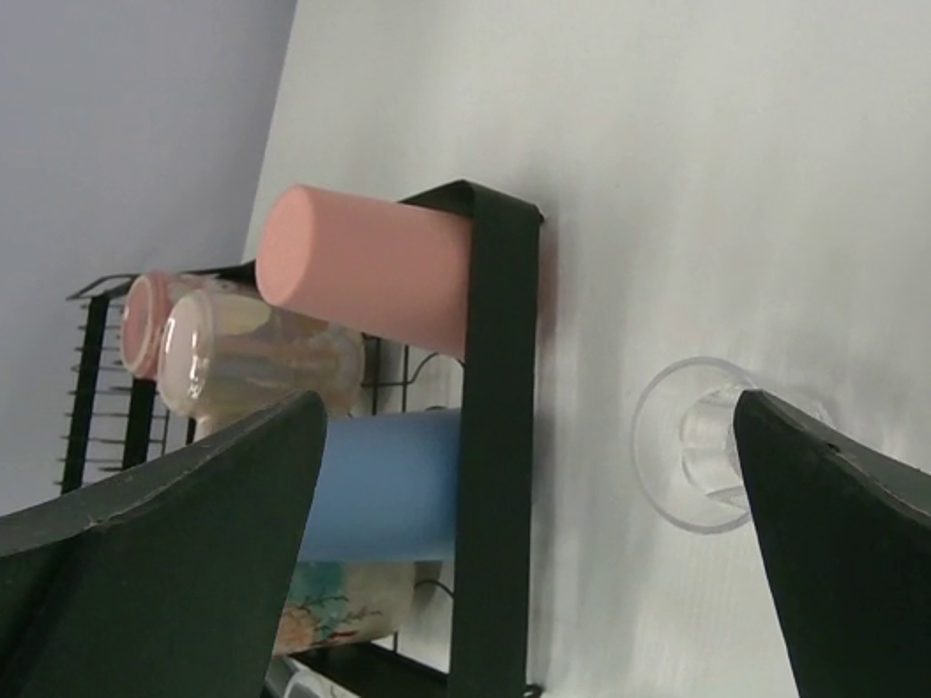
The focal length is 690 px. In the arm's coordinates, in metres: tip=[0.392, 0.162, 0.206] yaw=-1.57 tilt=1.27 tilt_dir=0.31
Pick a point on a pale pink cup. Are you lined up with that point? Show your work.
Pale pink cup: at (375, 267)
Going straight down, the gripper lands at: (856, 447)
Offset right in the picture ≈ -0.174 m
Offset up in the picture ≈ 0.089 m
Picture right, in the arm's axes = (cos(yaw), sin(yaw)) = (cos(-1.57), sin(-1.57)) = (0.001, -1.000)
Picture up, in the arm's axes = (-sin(yaw), cos(yaw)) = (1.000, 0.001)
Move = offset right × picture right + offset up × picture up = -0.174 × (0.001, -1.000) + 0.089 × (1.000, 0.001) = (0.089, 0.174) m
Goal = tip + move = (0.392, 0.162) + (0.089, 0.174) = (0.481, 0.336) m
Distance to move = √(0.089² + 0.174²) = 0.195 m
Lined up (within 0.02 m)? 0.195 ≥ 0.02, so no
